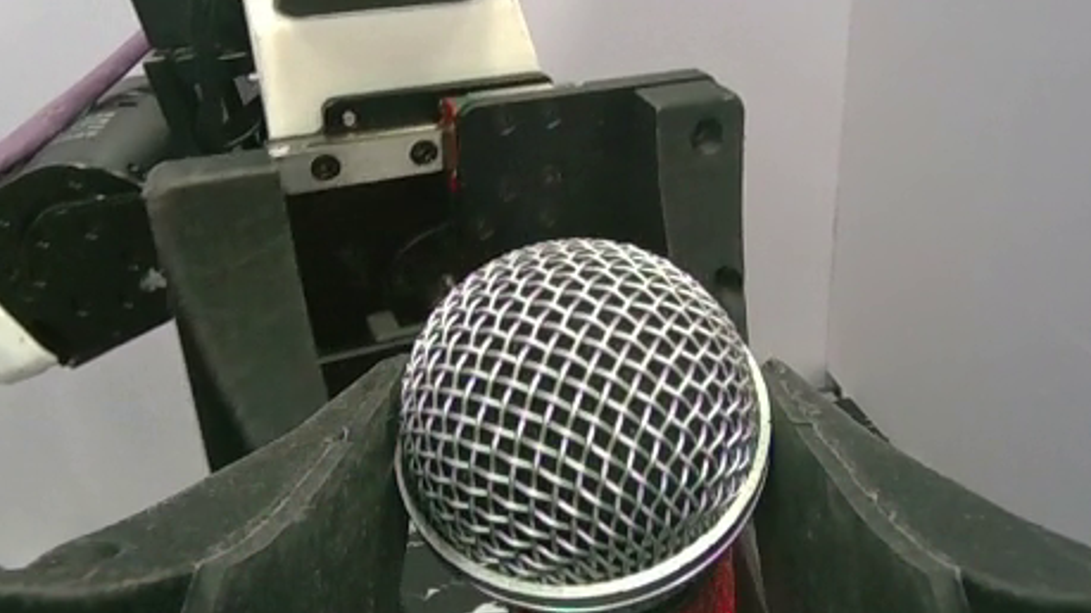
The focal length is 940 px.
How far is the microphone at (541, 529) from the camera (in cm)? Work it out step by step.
Physical size ≈ 4.0 cm
Endpoints: (419, 529), (740, 529)
Apparent size = 740 - 419 = 321 px
Depth = focal length * physical size / apparent size = 940 * 4.0 / 321 = 11.7 cm
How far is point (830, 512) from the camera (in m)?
0.098
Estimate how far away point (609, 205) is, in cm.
20.7
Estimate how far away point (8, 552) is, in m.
0.787
